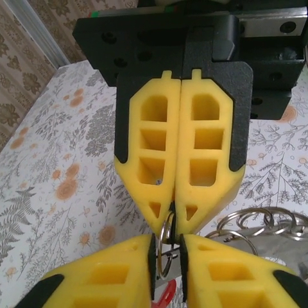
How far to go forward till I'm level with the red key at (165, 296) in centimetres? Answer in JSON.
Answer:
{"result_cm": 11.7}
